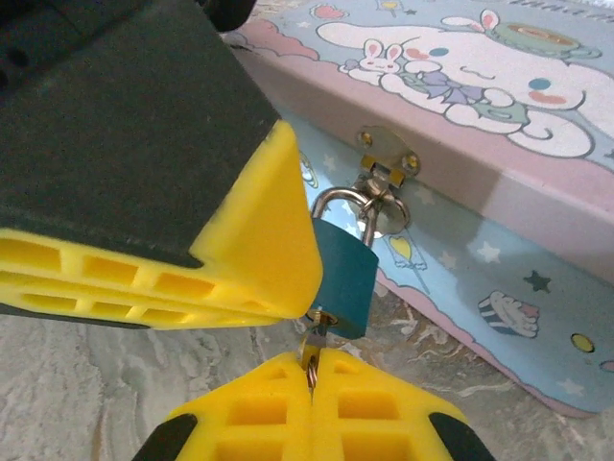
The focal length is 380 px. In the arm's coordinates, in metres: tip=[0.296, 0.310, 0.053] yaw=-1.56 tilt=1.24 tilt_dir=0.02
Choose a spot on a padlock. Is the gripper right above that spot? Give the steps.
Padlock: at (345, 279)
Where the gripper would land: (312, 372)
Gap right in the image ≈ 0.009 m
Gap up in the image ≈ 0.018 m
Image right, in the arm's axes = (cos(yaw), sin(yaw)) = (cos(-1.56), sin(-1.56)) = (0.011, -1.000)
Image up, in the arm's axes = (-sin(yaw), cos(yaw)) = (1.000, 0.011)
Move = gap right * image right + gap up * image up = 0.009 * (0.011, -1.000) + 0.018 * (1.000, 0.011) = (0.018, -0.009) m
New position = tip + move = (0.296, 0.310) + (0.018, -0.009) = (0.314, 0.301) m
Distance to move = sqrt(0.018^2 + (-0.009)^2) = 0.02012 m
Lined up (within 0.02 m)? 0.02012 >= 0.02, so no
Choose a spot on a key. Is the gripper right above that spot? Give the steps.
Key: at (314, 345)
Where the gripper would land: (312, 372)
Gap right in the image ≈ 0.000 m
Gap up in the image ≈ 0.003 m
Image right, in the arm's axes = (cos(yaw), sin(yaw)) = (cos(-1.56), sin(-1.56)) = (0.011, -1.000)
Image up, in the arm's axes = (-sin(yaw), cos(yaw)) = (1.000, 0.011)
Move = gap right * image right + gap up * image up = 0.000 * (0.011, -1.000) + 0.003 * (1.000, 0.011) = (0.003, 0.000) m
New position = tip + move = (0.296, 0.310) + (0.003, 0.000) = (0.299, 0.310) m
Distance to move = sqrt(0.003^2 + 0.000^2) = 0.003 m
Lined up (within 0.02 m)? 0.003 < 0.02, so yes
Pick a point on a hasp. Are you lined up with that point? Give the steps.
Hasp: at (385, 154)
Where the gripper would land: (312, 372)
Gap right in the image ≈ 0.023 m
Gap up in the image ≈ 0.051 m
Image right, in the arm's axes = (cos(yaw), sin(yaw)) = (cos(-1.56), sin(-1.56)) = (0.011, -1.000)
Image up, in the arm's axes = (-sin(yaw), cos(yaw)) = (1.000, 0.011)
Move = gap right * image right + gap up * image up = 0.023 * (0.011, -1.000) + 0.051 * (1.000, 0.011) = (0.051, -0.022) m
New position = tip + move = (0.296, 0.310) + (0.051, -0.022) = (0.347, 0.288) m
Distance to move = sqrt(0.051^2 + (-0.022)^2) = 0.056 m
Lined up (within 0.02 m)? 0.056 >= 0.02, so no
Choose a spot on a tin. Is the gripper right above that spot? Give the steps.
Tin: at (460, 106)
Where the gripper would land: (312, 372)
Gap right in the image ≈ 0.043 m
Gap up in the image ≈ 0.055 m
Image right, in the arm's axes = (cos(yaw), sin(yaw)) = (cos(-1.56), sin(-1.56)) = (0.011, -1.000)
Image up, in the arm's axes = (-sin(yaw), cos(yaw)) = (1.000, 0.011)
Move = gap right * image right + gap up * image up = 0.043 * (0.011, -1.000) + 0.055 * (1.000, 0.011) = (0.055, -0.042) m
New position = tip + move = (0.296, 0.310) + (0.055, -0.042) = (0.351, 0.268) m
Distance to move = sqrt(0.055^2 + (-0.042)^2) = 0.069 m
Lined up (within 0.02 m)? 0.069 >= 0.02, so no
